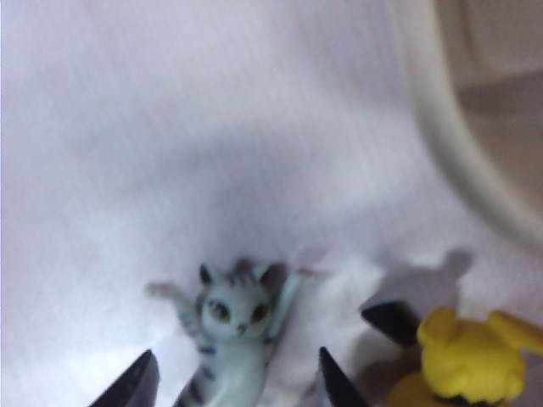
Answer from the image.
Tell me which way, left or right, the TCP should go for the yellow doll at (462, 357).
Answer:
right
